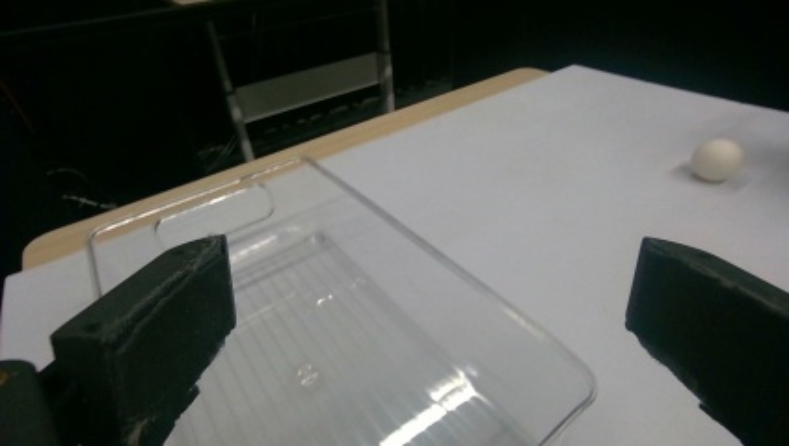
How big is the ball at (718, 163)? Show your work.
True size ≈ 3.9 cm
Opposite edges: (718, 140), (718, 181)
Size in pixels = 181 - 140 = 41 px
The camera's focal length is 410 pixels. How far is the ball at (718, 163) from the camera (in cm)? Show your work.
Distance from the camera = focal length * true size / size in pixels = 410 * 3.9 / 41 = 39.0 cm
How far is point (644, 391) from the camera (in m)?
0.236
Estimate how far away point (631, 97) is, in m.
0.572
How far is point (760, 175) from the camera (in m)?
0.402
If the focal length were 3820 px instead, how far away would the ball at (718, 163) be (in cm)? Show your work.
Distance from the camera = focal length * true size / size in pixels = 3820 * 3.9 / 41 = 363.4 cm
